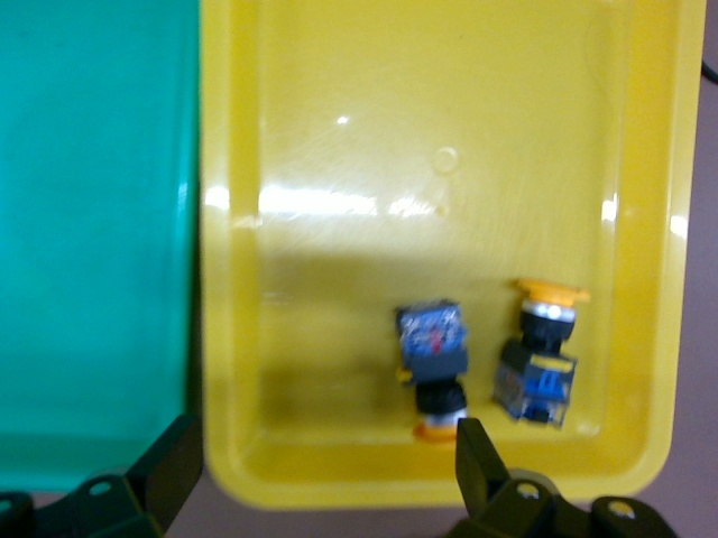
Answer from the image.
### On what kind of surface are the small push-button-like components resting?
A yellow plastic tray

### How far is point (x=487, y=321) from where the picture was taken? No need to be exact. Reply in plain English.
Looks like 27 cm.

### Guess how far point (x=633, y=372) is from the lens. No need to be exact. Reply in plain English.
Looks like 26 cm.

### Tell me the distance from the viewpoint to point (x=141, y=433). No need to be exact. Reply in plain English.
Around 26 cm.

### At what distance from the camera does point (x=64, y=252) appear? No need to be exact. Reply in plain English.
I'd say 25 cm.

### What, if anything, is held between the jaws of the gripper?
Nothing

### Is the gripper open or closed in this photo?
The gripper is open.

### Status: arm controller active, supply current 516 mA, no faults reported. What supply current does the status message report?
The reported supply current is 516 mA.

